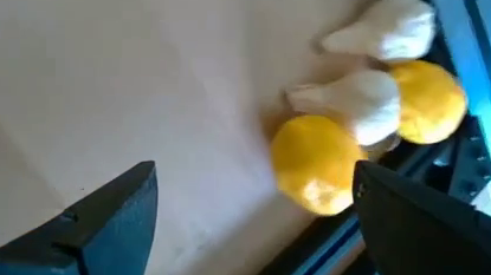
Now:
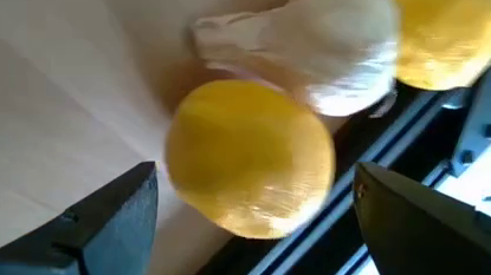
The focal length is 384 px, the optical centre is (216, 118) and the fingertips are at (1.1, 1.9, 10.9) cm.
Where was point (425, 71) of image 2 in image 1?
[417, 126]
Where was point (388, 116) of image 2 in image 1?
[397, 154]
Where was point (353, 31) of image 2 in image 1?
[376, 93]
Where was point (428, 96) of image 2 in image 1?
[424, 152]
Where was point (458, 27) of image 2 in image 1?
[434, 99]
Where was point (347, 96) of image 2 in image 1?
[374, 127]
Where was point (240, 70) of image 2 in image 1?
[314, 113]
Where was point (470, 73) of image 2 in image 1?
[446, 131]
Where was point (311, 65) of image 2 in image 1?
[354, 110]
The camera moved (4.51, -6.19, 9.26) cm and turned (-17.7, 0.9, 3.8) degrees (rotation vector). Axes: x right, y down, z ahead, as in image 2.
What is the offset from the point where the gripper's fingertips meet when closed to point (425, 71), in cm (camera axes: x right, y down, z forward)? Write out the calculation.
Same point in image 1: (417, 126)
Lens distortion: small
With the camera's turn undone = (417, 126) rotated by (17.7, -0.9, -3.8) degrees = (415, -9)
Disparity in y = -9 − 71 = -80 px
Pixels from centre = -9 − 118 = -127 px
Depth = (focal length × move down − pixels from centre × move ahead) / disparity = (384 × (-6.19) − (-127) × 9.26) / (-80) = (-2376.96 − (-1176.02)) / (-80) = -1200.94 / (-80) = 15.0 cm
Right of the camera = (x − centre x) × depth / focal length = (425 − 216) × 15.0 / 384 = 8.2 cm
Down from the camera = (y − centre y) × depth / focal length = (71 − 118) × 15.0 / 384 = -1.8 cm
Offset = (right, down, depth) − fingertips = (8.2, -1.8, 15.0) − (1.1, 1.9, 10.9) = (7.1, -3.7, 4.1) cm
If I closed now, would that point be between the fingertips? no
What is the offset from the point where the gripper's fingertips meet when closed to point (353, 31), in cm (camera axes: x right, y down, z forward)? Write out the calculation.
Same point in image 1: (376, 93)
Lens distortion: small
With the camera's turn undone = (376, 93) rotated by (17.7, -0.9, -3.8) degrees = (375, -44)
Disparity in y = -44 − 31 = -75 px
Pixels from centre = -44 − 118 = -162 px
Depth = (focal length × move down − pixels from centre × move ahead) / disparity = (384 × (-6.19) − (-162) × 9.26) / (-75) = (-2376.96 − (-1500.12)) / (-75) = -876.84 / (-75) = 11.7 cm
Right of the camera = (x − centre x) × depth / focal length = (353 − 216) × 11.7 / 384 = 4.2 cm
Down from the camera = (y − centre y) × depth / focal length = (31 − 118) × 11.7 / 384 = -2.7 cm
Offset = (right, down, depth) − fingertips = (4.2, -2.7, 11.7) − (1.1, 1.9, 10.9) = (3.1, -4.6, 0.8) cm
If I closed now, would that point be between the fingertips? no
